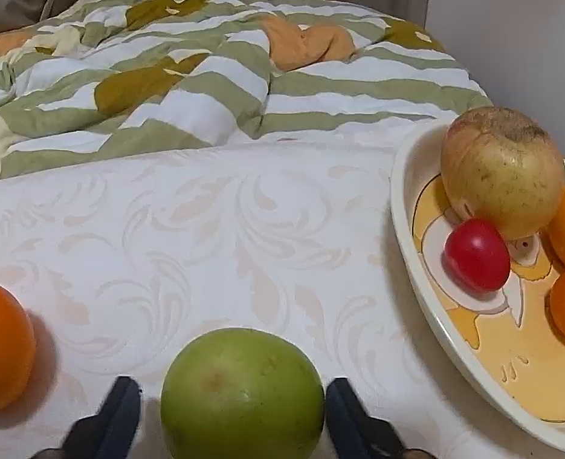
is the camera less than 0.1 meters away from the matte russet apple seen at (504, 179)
No
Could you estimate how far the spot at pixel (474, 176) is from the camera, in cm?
15.5 centimeters
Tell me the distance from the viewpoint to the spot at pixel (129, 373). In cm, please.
13.0 centimeters
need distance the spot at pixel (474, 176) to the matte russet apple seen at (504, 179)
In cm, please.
1.5 centimeters
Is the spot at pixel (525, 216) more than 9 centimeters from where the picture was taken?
Yes
